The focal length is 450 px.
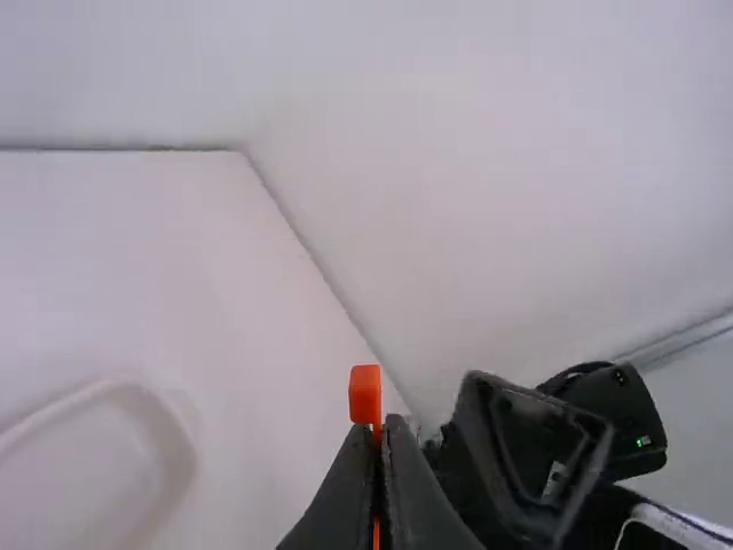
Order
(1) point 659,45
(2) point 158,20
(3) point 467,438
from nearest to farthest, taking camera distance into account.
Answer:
(3) point 467,438 < (2) point 158,20 < (1) point 659,45

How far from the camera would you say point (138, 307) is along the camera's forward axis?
53.2 centimetres

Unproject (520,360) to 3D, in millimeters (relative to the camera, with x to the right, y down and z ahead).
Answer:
(302, 170, 936)

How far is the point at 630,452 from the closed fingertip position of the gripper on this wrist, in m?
0.24

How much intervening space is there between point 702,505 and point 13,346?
1153mm

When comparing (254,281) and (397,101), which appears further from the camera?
(397,101)

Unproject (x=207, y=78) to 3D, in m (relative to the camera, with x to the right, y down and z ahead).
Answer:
(-0.241, -0.288, 0.636)

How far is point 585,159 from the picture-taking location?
80.5 cm

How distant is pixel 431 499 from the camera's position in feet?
0.20

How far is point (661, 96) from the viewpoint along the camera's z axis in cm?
75.4

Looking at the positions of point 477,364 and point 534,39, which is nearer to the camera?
point 534,39

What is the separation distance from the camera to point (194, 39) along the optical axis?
1.759 ft

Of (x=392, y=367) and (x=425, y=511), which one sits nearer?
(x=425, y=511)

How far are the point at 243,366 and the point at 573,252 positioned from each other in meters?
0.63

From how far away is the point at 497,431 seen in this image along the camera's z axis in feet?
0.58

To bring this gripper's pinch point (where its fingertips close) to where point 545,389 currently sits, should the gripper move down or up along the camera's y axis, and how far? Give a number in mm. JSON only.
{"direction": "down", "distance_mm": 39}

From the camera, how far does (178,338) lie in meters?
0.56

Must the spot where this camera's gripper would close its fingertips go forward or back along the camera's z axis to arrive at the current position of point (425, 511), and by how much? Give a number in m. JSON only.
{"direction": "back", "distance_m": 0.036}

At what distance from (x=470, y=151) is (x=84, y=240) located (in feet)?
2.13

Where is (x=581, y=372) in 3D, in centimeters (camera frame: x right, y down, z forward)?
(13.8, 6.3, 30.0)

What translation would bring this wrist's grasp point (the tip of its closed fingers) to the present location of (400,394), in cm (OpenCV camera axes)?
(5.4, 22.9, 92.8)

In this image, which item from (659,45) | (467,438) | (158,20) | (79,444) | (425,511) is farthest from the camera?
(659,45)

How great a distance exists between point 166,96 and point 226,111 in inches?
6.45

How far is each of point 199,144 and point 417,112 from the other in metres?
0.42

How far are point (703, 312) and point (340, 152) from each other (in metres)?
0.76

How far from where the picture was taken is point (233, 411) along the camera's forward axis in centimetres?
57.3

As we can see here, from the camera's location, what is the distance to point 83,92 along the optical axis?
0.50 m
